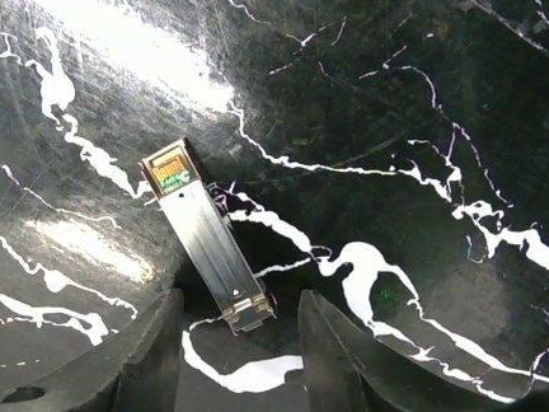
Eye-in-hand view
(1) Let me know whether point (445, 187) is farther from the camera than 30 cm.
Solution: No
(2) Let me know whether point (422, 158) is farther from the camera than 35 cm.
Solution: No
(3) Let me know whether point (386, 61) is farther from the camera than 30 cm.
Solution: No
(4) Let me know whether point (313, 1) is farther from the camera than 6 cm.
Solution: Yes
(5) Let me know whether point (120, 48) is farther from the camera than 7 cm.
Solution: Yes
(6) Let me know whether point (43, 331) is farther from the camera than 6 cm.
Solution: Yes
